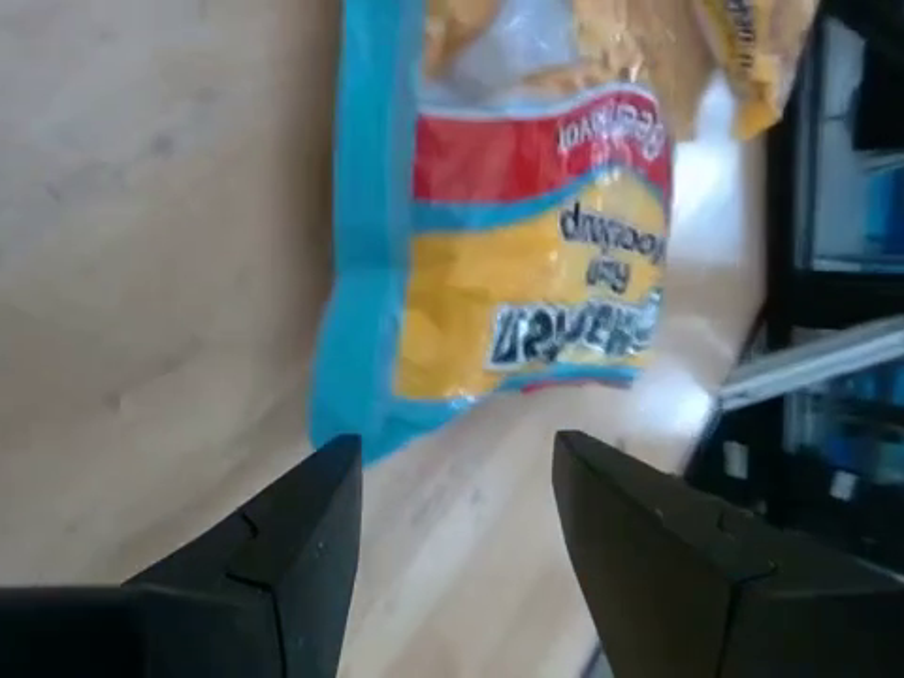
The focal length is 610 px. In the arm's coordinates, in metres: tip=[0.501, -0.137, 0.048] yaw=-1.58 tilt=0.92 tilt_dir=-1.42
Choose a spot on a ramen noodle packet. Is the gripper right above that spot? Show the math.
Ramen noodle packet: at (501, 153)
Going straight down, the gripper lands at: (409, 439)
Offset right in the image ≈ 0.017 m
Offset up in the image ≈ 0.052 m
Image right, in the arm's axes = (cos(yaw), sin(yaw)) = (cos(-1.58), sin(-1.58)) = (-0.009, -1.000)
Image up, in the arm's axes = (-sin(yaw), cos(yaw)) = (1.000, -0.009)
Move = offset right * image right + offset up * image up = 0.017 * (-0.009, -1.000) + 0.052 * (1.000, -0.009) = (0.052, -0.017) m
Target = tip + move = (0.501, -0.137) + (0.052, -0.017) = (0.553, -0.154) m
Distance to move = sqrt(0.052^2 + (-0.017)^2) = 0.055 m
Lined up (within 0.02 m)? 0.055 >= 0.02, so no
